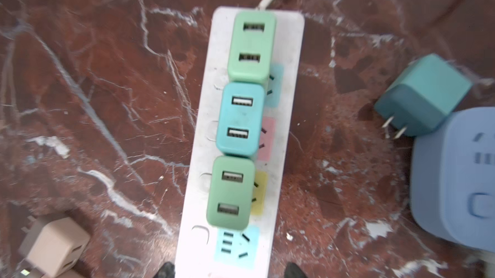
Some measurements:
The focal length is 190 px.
### If this photo were rotated 90 degrees counterclockwise, would the blue socket block at (244, 96) be below or above the teal plug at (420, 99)? Format: JSON
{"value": "below"}

### A list of the two items meant to run from right to left was accidentally written left to right. Which item heads that mistaken list, the blue socket block at (244, 96) or the teal plug? Format: JSON
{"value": "the blue socket block"}

### Suppose the image is mirrored top-to-bottom; is the white power strip then positioned lower in it than the teal plug? Format: JSON
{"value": "no"}

